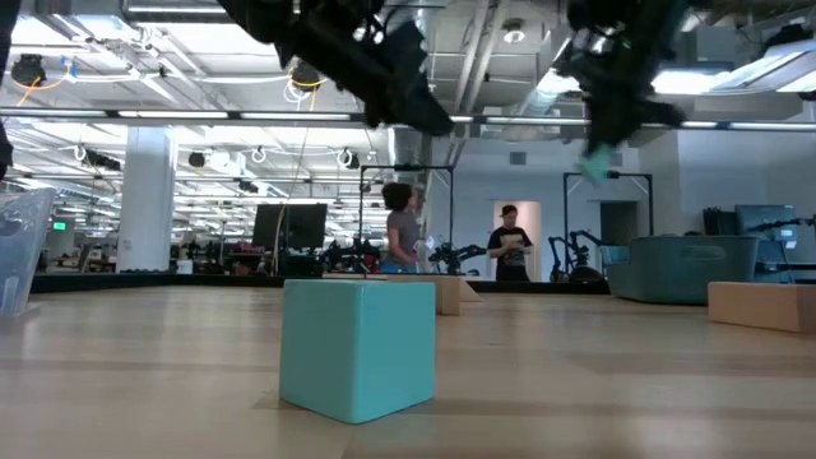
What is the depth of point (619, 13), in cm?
50.7
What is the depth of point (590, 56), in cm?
54.4
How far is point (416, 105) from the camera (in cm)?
48.8
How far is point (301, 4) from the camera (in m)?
0.487
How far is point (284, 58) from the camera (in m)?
0.463
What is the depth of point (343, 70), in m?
0.475
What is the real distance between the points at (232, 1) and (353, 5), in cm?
13.1
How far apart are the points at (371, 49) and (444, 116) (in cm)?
11.5
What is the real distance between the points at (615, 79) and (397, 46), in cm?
26.4
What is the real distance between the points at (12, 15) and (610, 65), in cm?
65.0
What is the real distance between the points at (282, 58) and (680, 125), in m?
0.490
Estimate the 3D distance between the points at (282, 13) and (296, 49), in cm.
3.8
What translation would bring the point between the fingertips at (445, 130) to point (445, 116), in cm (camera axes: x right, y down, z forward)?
-0.3, -1.0, -3.1
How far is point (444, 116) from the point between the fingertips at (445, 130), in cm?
3.3
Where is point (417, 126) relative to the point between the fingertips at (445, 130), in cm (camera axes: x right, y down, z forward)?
-3.6, -0.8, 1.4
